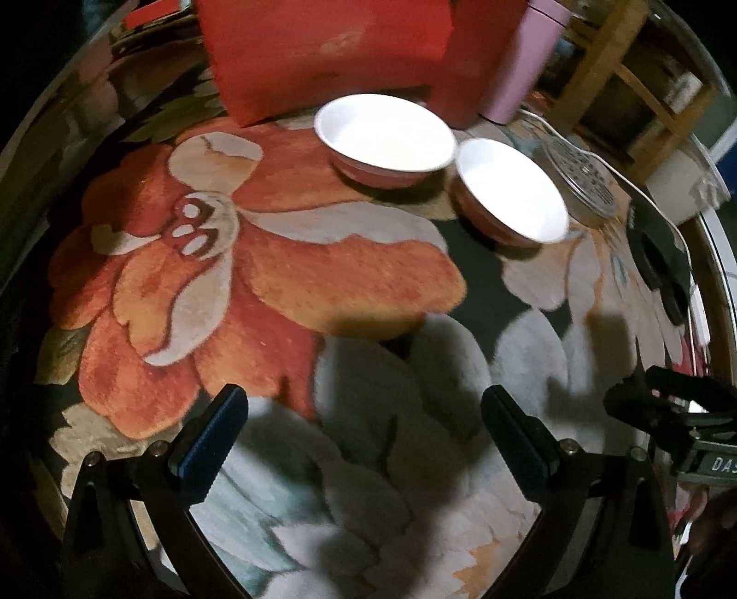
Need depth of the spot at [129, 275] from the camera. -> ~164 mm.
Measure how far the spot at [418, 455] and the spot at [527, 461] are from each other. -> ~102 mm.
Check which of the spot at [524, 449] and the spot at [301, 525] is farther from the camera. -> The spot at [301, 525].
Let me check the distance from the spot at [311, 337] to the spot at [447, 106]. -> ~286 mm.
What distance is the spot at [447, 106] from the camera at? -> ~252 mm.
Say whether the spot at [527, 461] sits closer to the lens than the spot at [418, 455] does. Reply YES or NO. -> YES.
